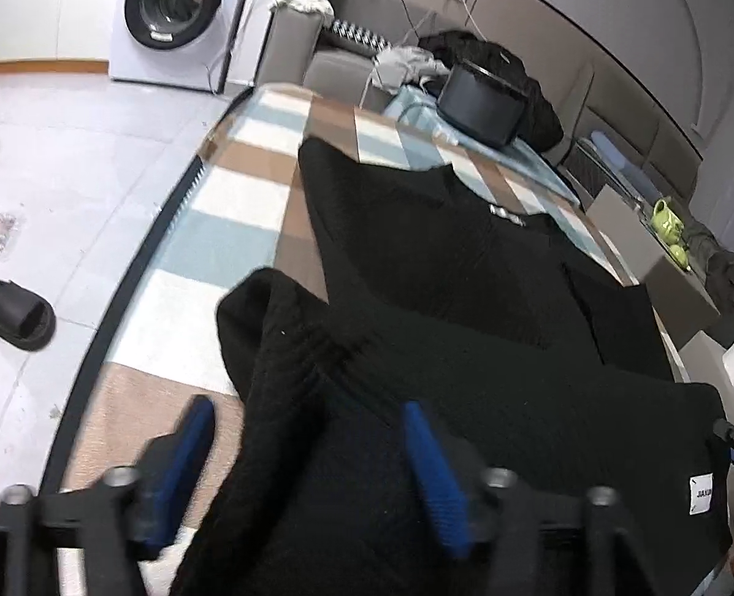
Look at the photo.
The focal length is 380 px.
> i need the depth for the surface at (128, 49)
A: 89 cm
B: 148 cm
B
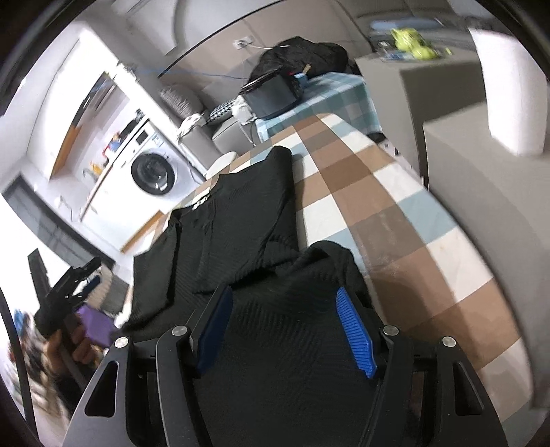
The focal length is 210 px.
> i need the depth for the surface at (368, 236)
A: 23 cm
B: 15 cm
A
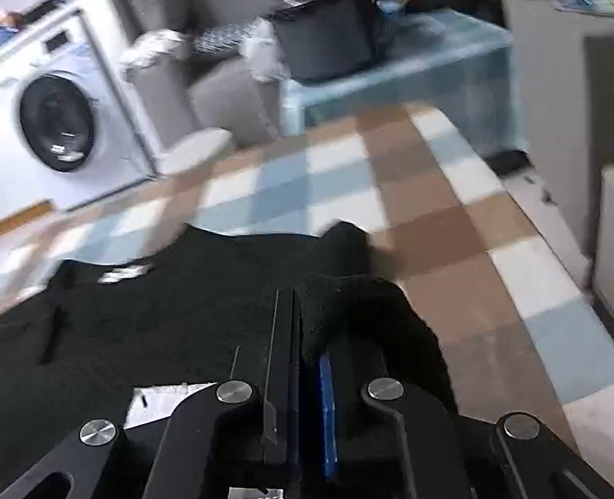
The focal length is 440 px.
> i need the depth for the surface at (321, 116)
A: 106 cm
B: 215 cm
A
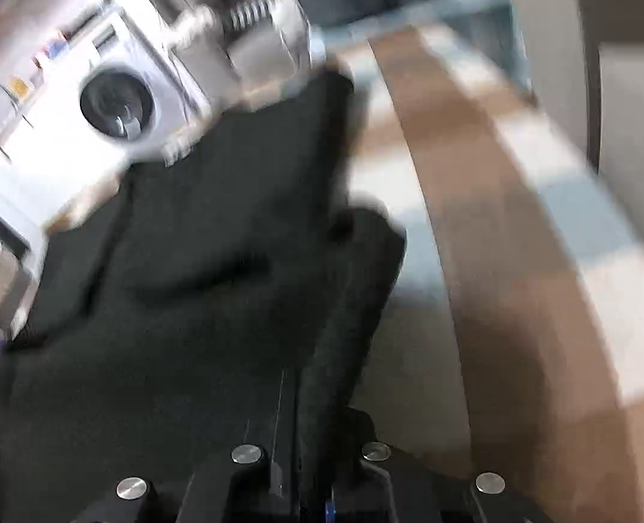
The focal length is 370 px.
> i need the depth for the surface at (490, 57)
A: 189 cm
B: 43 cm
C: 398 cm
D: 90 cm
D
